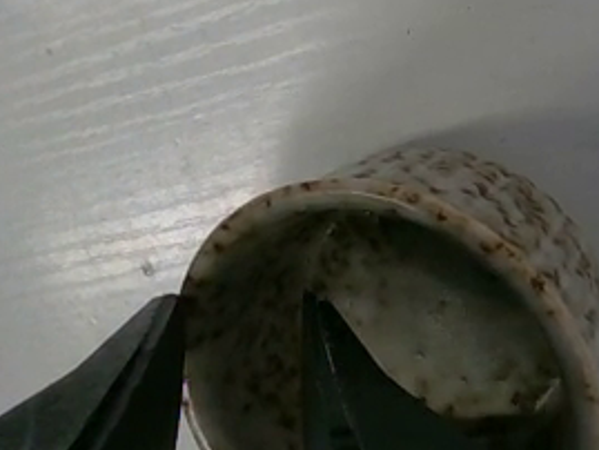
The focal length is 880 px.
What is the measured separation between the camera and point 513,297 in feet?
0.545

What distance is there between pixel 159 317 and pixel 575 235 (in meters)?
0.078

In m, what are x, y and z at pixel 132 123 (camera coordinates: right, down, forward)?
(-0.035, -0.021, 0.180)

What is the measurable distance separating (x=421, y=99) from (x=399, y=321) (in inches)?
1.71

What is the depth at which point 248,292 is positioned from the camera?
6.13 inches

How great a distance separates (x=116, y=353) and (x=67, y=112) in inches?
3.20

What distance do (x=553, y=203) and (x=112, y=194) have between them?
9.0 centimetres

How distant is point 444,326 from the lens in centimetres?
17.2

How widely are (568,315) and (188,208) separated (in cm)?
8.6

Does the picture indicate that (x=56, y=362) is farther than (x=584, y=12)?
Yes

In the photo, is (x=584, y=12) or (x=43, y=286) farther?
(x=43, y=286)

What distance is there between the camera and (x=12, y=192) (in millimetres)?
193

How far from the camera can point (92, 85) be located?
179 millimetres

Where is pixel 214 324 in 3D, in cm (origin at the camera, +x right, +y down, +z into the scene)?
(-1.5, 1.7, 15.1)

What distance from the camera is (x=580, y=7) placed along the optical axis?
0.152 metres

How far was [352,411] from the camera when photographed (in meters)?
0.096

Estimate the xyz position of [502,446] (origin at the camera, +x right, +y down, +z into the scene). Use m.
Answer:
(0.037, 0.041, 0.161)

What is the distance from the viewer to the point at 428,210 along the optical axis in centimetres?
12.7

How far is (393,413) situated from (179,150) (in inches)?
3.85

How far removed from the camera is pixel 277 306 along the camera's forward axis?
0.537 feet
